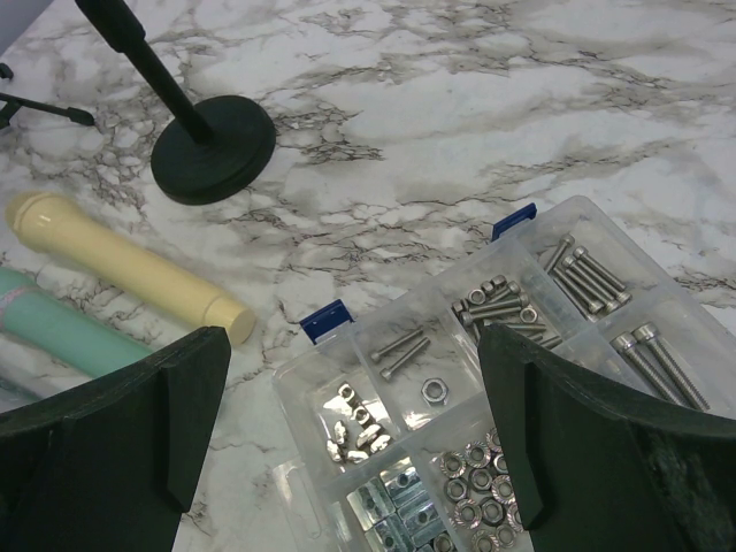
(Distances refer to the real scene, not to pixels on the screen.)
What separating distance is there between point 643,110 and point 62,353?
42.5 cm

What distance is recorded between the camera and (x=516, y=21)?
0.38 m

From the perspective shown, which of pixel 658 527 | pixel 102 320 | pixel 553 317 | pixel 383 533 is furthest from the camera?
pixel 102 320

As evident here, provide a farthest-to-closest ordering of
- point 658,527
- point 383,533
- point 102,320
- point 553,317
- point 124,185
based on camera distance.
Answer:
point 124,185 → point 102,320 → point 553,317 → point 383,533 → point 658,527

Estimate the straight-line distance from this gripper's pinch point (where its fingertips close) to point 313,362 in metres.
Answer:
0.12

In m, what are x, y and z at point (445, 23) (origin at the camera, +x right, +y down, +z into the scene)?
(0.066, -0.227, 0.399)

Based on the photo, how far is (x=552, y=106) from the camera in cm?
33.0

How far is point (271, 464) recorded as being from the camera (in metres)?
0.26

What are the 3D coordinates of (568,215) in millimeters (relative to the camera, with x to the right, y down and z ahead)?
(121, -39, 276)

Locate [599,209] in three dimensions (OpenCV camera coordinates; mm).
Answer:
(132, -40, 259)

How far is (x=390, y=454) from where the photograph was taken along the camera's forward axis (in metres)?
0.23

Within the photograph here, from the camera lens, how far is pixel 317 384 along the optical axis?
10.55 inches

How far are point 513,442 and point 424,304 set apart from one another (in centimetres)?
16.2

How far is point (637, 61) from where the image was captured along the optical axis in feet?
1.09

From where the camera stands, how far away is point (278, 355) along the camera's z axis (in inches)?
11.28

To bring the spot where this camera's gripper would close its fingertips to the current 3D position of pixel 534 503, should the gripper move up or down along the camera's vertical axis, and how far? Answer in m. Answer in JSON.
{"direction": "down", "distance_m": 0.032}

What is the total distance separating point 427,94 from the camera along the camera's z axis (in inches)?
14.31

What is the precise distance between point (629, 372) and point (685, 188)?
14.4 cm

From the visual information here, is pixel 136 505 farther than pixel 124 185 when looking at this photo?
No

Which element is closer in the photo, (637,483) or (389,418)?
(637,483)

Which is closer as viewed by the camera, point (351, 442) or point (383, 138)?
point (351, 442)

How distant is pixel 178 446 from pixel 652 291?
239 mm

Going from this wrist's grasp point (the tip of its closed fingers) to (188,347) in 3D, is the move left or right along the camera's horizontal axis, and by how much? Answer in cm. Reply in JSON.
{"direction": "left", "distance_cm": 4.3}

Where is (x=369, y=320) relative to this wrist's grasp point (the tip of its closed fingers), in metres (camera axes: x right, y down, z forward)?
(0.005, 0.003, 0.102)

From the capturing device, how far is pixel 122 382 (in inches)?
3.75

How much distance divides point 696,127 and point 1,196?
1.921 feet

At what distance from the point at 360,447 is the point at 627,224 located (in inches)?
8.17
